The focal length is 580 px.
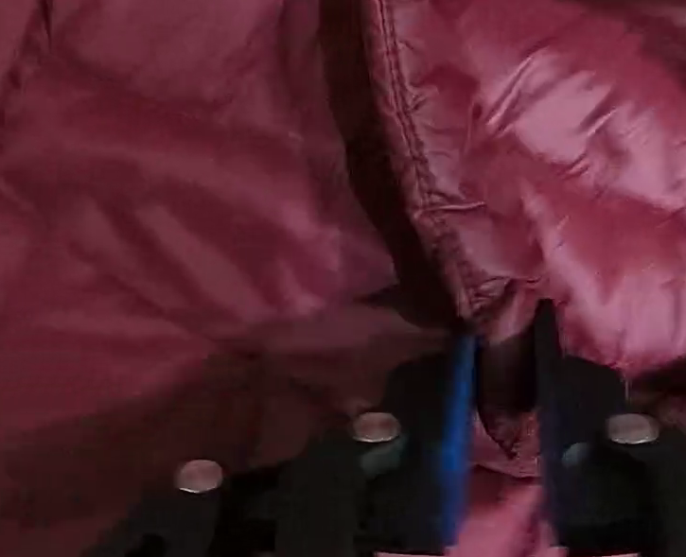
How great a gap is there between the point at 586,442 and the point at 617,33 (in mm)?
122

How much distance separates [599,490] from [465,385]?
3.1cm

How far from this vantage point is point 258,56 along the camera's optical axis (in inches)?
4.57

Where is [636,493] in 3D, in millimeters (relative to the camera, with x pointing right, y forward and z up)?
(37, 69, -31)

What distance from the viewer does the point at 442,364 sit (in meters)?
0.103

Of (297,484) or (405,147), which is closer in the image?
(297,484)

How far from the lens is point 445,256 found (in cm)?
11.6

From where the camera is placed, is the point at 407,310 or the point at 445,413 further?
the point at 407,310

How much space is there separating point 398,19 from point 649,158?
8.8cm

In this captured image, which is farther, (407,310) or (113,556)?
(407,310)

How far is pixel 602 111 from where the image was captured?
142 millimetres

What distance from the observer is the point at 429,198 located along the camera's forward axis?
114 mm

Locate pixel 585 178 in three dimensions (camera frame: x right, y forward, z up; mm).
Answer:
(64, 144, 26)

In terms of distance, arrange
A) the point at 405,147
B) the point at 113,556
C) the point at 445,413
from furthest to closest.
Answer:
the point at 405,147, the point at 445,413, the point at 113,556

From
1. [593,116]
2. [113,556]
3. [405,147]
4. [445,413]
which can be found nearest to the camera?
[113,556]

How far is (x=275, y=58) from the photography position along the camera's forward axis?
11.8 cm

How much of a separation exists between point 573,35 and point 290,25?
0.078 metres

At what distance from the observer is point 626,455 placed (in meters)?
0.070

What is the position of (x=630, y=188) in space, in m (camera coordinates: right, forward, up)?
(0.080, 0.148, 0.024)

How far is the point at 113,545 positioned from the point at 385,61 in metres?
0.097

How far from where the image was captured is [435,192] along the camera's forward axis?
0.374 feet

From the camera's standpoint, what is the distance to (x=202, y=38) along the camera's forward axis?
11.0 centimetres

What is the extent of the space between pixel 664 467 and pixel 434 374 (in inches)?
1.70
